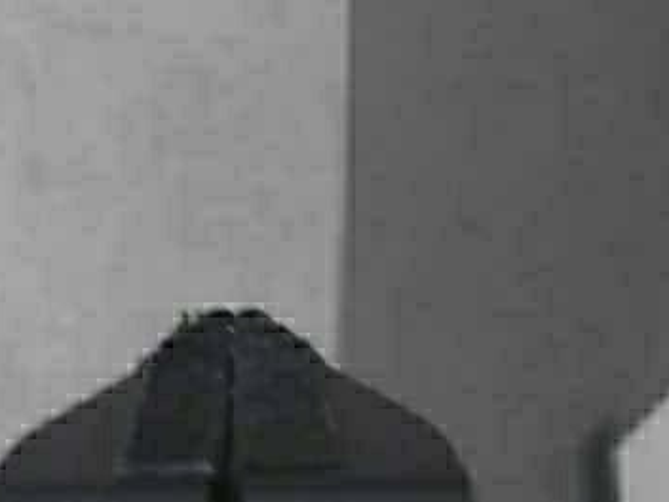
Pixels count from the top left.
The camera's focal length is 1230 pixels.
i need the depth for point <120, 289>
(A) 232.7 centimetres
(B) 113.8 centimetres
(B) 113.8 centimetres
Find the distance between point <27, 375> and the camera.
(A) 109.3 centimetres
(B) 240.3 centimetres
(A) 109.3 centimetres
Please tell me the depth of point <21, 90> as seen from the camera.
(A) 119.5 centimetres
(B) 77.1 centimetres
(A) 119.5 centimetres
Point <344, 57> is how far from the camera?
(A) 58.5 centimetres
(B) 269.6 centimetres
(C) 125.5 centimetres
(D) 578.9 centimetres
(C) 125.5 centimetres
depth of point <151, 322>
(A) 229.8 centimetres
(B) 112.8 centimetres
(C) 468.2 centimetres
(B) 112.8 centimetres
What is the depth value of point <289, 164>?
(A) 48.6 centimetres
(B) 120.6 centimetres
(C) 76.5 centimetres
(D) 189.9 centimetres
(B) 120.6 centimetres
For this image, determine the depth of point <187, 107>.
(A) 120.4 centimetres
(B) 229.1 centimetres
(A) 120.4 centimetres
